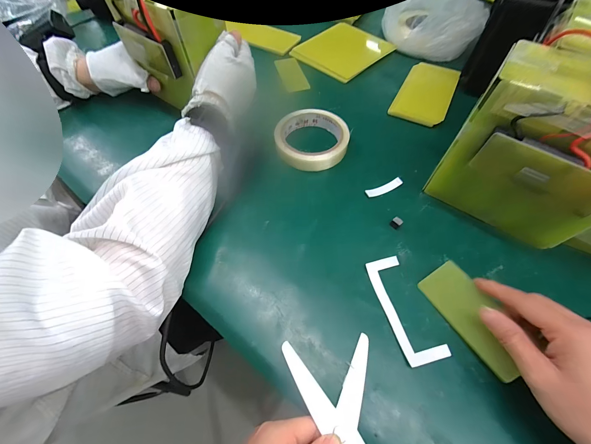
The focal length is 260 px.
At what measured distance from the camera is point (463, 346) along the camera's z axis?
0.231m

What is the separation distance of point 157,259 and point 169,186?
0.072 m

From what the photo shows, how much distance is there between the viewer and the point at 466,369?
0.224 m

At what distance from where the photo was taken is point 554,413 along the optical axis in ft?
0.571

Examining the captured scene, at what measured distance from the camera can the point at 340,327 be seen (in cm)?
24.3

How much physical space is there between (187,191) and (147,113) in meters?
0.256

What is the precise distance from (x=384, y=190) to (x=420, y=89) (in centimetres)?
19.8

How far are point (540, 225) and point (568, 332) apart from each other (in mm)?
130

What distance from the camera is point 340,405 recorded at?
20.8 centimetres

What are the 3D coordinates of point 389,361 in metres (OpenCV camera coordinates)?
(0.081, 0.121, 0.227)

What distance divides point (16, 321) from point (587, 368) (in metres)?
0.352

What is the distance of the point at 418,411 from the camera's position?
209 mm

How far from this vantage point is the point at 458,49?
45.0cm

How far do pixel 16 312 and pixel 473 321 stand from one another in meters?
0.336

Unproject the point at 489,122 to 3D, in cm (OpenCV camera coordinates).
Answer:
(16.4, -8.4, 22.1)

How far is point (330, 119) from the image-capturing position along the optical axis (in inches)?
14.44

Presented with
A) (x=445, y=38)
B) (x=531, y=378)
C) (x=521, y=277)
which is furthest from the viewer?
(x=445, y=38)

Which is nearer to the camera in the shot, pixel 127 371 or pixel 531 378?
pixel 531 378

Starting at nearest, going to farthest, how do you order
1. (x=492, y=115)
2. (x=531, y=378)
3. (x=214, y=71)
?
(x=531, y=378), (x=492, y=115), (x=214, y=71)

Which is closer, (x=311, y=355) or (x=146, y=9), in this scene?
(x=311, y=355)

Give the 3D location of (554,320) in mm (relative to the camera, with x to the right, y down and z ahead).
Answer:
(179, 68, 182)

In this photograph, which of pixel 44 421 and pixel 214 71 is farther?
pixel 44 421

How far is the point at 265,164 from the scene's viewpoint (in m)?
0.335
